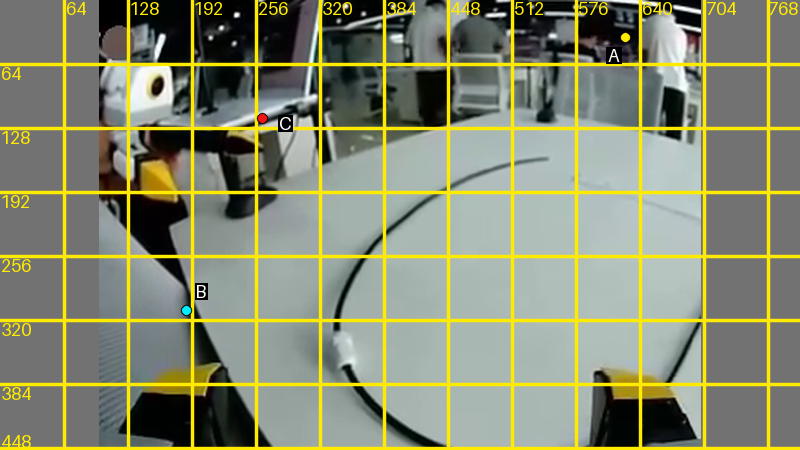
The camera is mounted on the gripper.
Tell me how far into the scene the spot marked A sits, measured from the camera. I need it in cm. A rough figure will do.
229 centimeters

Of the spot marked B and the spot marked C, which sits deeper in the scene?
the spot marked C

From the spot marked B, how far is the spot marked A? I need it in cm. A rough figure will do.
361 centimeters

